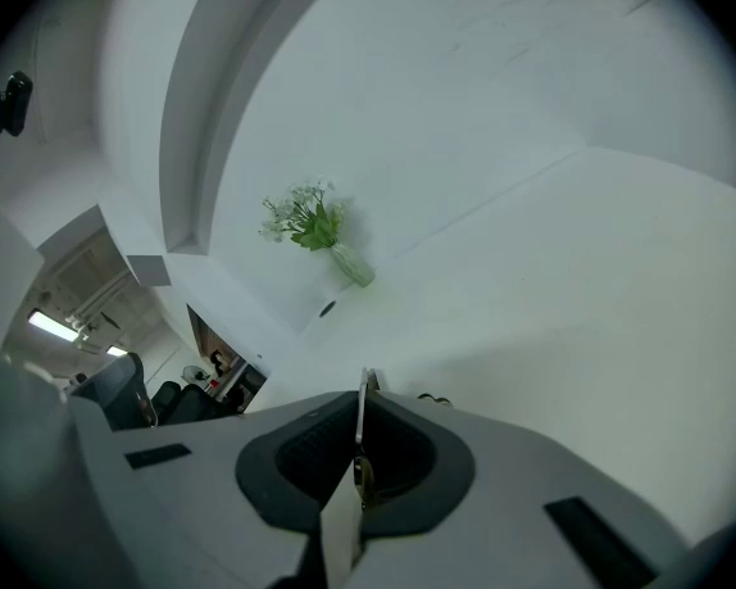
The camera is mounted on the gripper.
Seen from the camera, point 508,187 lies at a depth of 304 mm.
Measured from the camera, the farther of point 336,163 and point 266,384 is point 266,384.
Comparing point 203,402 with point 249,161, the nearer to the camera is point 249,161.
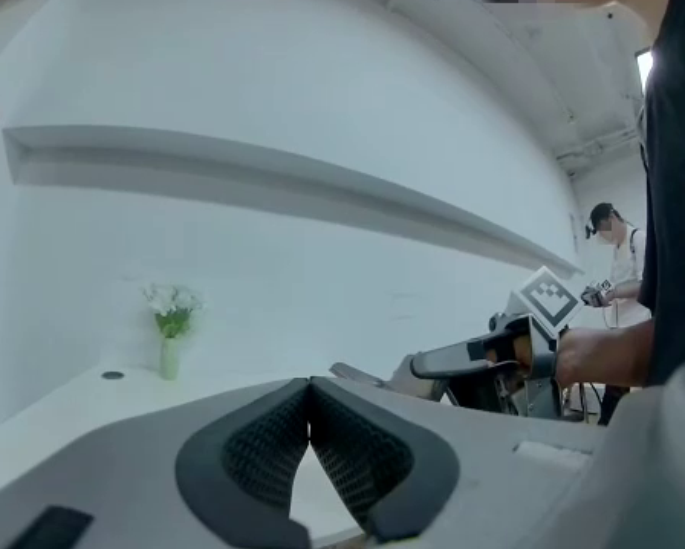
Seen from the camera, point 228,187 lies at a depth of 743 mm.
Measured from the camera, the farther of point 165,69 and point 497,175 is point 497,175.
Comparing point 390,55 with point 265,124, the nearer to the camera is point 265,124.
